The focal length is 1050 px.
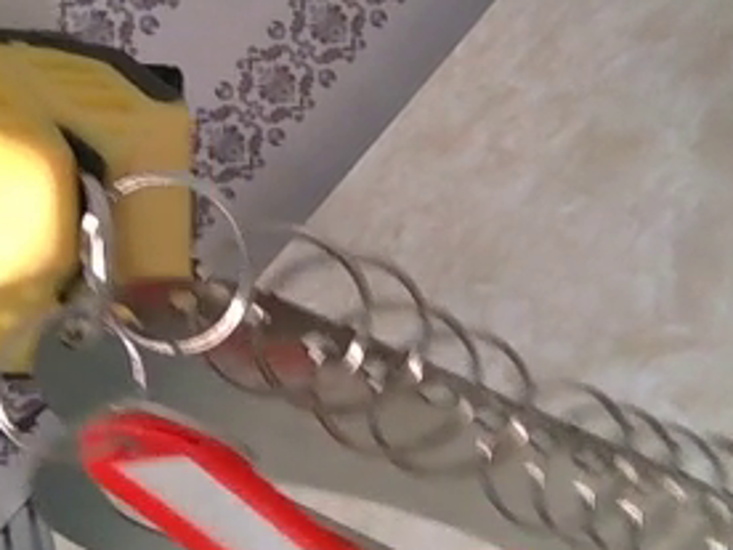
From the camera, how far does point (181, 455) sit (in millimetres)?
128

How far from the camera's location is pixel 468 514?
0.137 metres

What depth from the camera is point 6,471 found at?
0.806m

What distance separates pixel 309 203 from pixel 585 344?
34.9cm

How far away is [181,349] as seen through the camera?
125mm

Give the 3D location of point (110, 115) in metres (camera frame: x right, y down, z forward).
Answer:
(-0.037, -0.023, 0.148)

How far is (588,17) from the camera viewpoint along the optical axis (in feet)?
2.237

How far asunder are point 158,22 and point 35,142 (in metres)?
0.640

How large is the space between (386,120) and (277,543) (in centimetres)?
70.5

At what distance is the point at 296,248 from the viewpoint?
0.763 meters

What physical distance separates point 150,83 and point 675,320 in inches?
14.34

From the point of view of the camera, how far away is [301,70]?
793 millimetres

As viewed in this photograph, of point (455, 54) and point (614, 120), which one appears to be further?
point (455, 54)

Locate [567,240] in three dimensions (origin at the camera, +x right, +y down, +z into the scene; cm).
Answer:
(10.3, -1.9, 56.9)

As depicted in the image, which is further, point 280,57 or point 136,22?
point 280,57

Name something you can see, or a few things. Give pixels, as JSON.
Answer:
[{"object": "keyring", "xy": [529, 439]}]

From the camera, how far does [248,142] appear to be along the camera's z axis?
0.795 meters

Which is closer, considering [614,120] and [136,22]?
[614,120]
